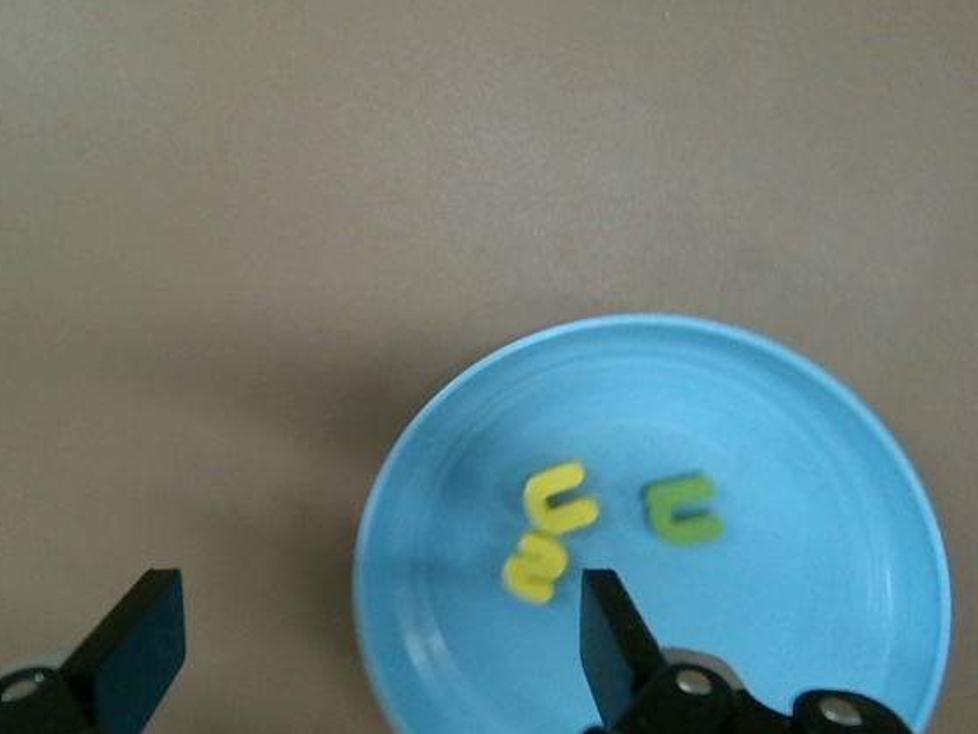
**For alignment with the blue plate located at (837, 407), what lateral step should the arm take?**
14.6cm right

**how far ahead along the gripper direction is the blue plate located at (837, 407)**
5.9cm

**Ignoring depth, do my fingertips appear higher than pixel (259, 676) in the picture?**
yes

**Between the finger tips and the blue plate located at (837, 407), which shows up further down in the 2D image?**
the finger tips

